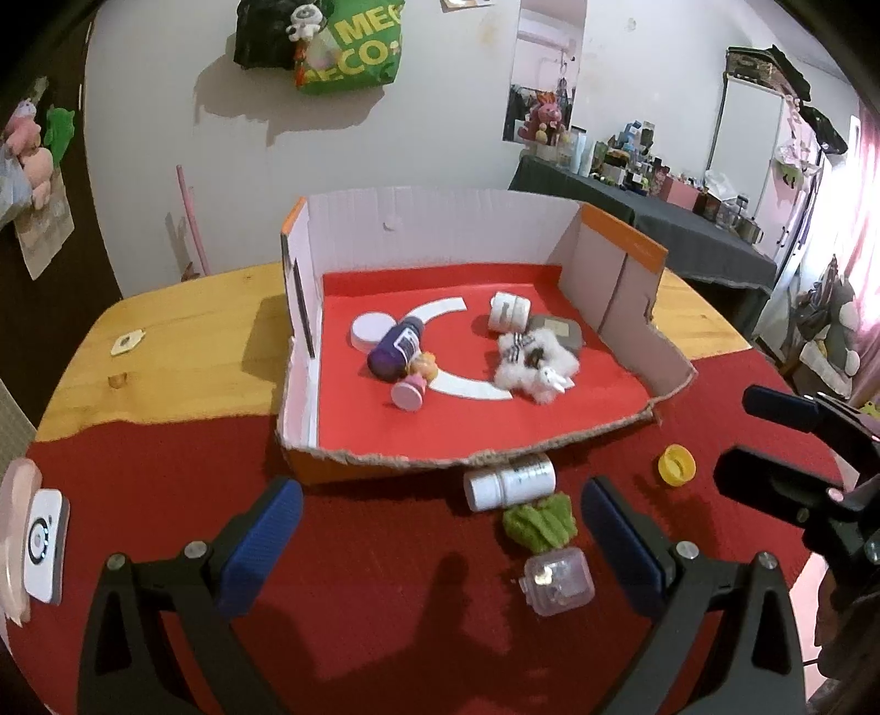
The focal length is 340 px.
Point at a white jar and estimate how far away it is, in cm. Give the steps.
Position in the image: (508, 312)
Opposite edges: (489, 311), (529, 316)
Apparent span = sqrt((529 - 489)**2 + (316 - 311)**2) = 40 px
Physical span ~ 3.4 cm
Distance from the camera = focal length * physical span / apparent span = 340 * 3.4 / 40 = 28.9 cm
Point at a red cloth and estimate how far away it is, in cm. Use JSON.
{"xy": [164, 478], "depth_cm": 16.7}
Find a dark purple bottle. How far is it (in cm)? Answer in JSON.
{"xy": [394, 352], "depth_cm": 22.8}
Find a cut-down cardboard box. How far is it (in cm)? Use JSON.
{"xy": [440, 231], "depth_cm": 29.9}
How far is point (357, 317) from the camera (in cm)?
29.7
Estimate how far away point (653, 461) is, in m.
0.209
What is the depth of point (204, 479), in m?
0.173
